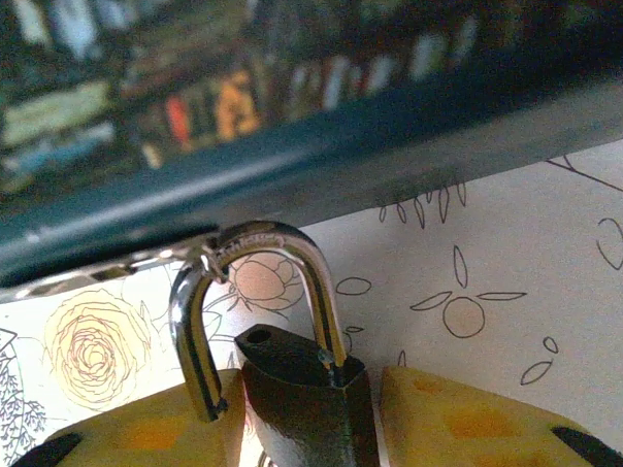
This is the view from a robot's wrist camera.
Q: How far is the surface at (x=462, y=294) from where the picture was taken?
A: Roughly 0.091 m from the viewpoint.
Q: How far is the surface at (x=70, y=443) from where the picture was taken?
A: Roughly 0.062 m from the viewpoint.
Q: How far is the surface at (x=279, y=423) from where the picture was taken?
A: Roughly 0.082 m from the viewpoint.
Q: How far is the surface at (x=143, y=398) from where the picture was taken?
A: Roughly 0.075 m from the viewpoint.
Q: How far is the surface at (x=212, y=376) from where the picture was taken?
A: Roughly 0.070 m from the viewpoint.
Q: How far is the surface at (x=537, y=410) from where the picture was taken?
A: Roughly 0.069 m from the viewpoint.
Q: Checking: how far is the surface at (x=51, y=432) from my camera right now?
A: That's 0.117 m.
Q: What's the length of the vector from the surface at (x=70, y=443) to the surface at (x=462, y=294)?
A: Somewhere around 0.080 m.
